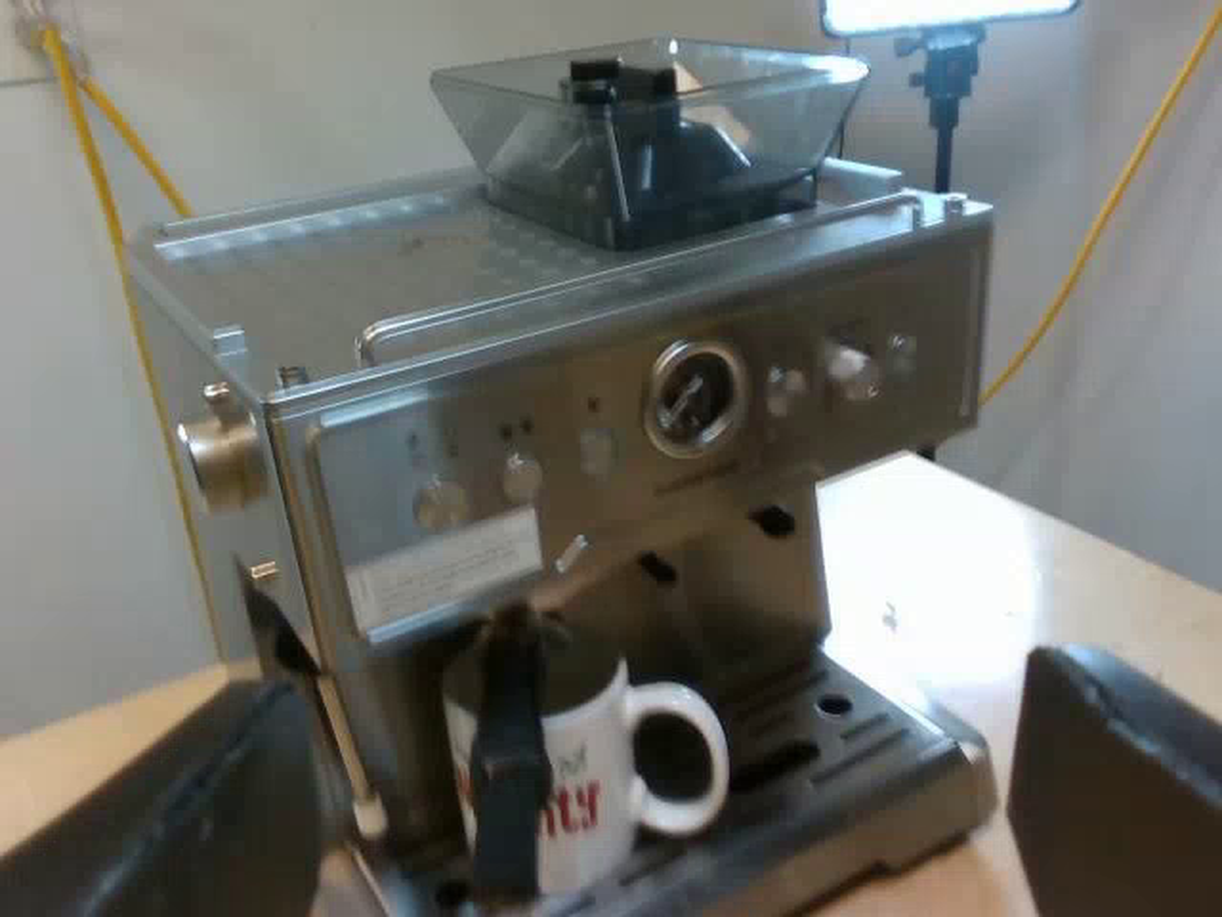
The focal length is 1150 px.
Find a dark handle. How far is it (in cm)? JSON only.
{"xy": [506, 746], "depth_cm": 38.5}
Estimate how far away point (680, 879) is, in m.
0.514
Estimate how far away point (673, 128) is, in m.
0.443
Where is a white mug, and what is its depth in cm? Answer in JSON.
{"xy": [596, 774], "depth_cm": 49.2}
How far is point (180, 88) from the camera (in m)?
1.082
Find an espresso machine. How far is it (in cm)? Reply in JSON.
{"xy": [573, 440], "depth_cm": 40.3}
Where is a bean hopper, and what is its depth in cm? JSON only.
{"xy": [640, 125], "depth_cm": 43.4}
